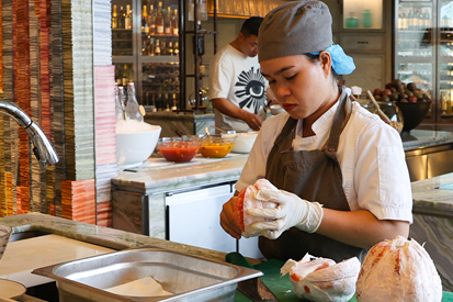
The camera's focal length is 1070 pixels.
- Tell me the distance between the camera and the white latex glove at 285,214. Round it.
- 1.9m.
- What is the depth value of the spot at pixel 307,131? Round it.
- 2.3m.
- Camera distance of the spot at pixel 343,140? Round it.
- 2.2m.
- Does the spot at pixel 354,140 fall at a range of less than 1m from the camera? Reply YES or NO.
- NO.
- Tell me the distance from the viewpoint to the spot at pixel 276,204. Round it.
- 1.9m.
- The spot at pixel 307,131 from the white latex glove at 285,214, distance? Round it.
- 0.4m.
